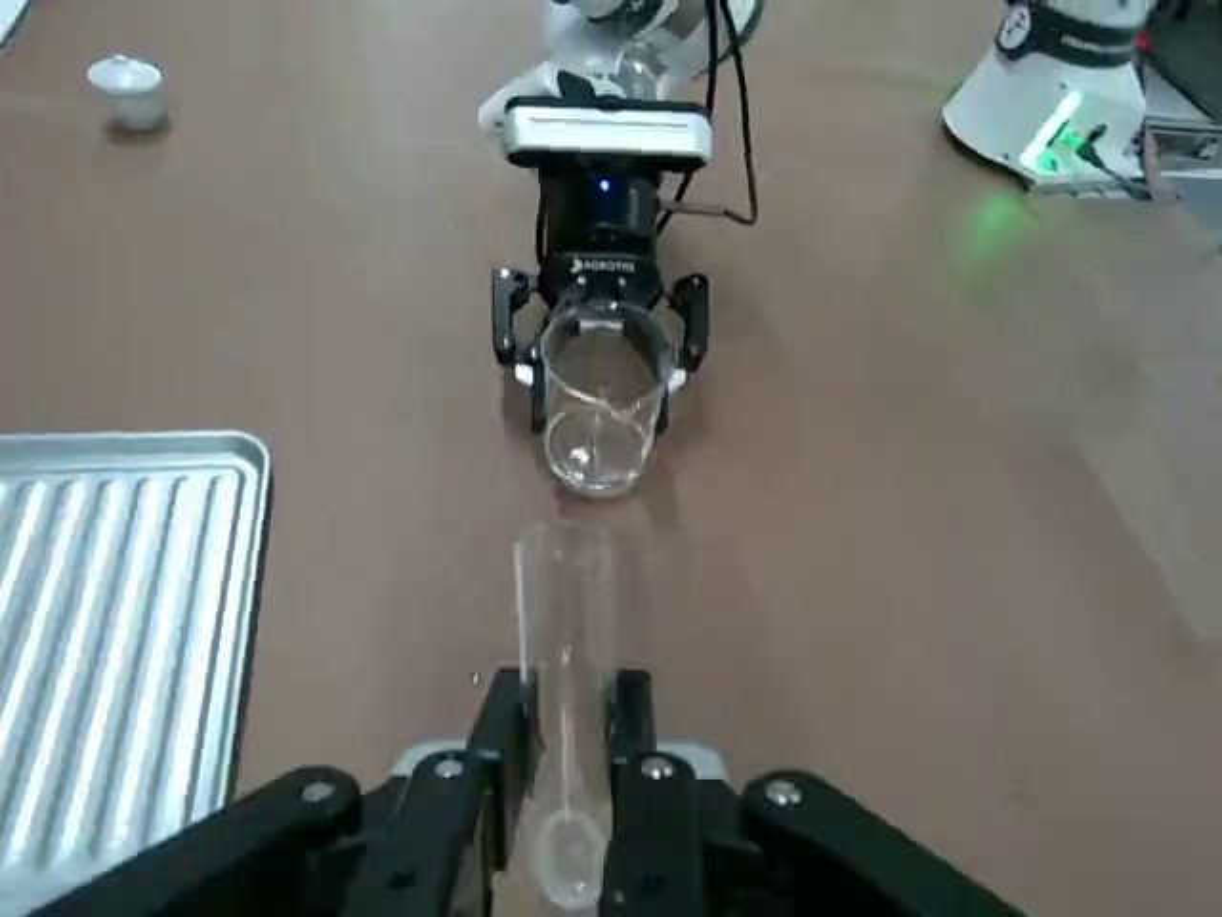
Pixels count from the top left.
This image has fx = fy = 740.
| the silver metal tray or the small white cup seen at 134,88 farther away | The small white cup |
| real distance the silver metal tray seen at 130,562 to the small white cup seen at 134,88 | 421 millimetres |
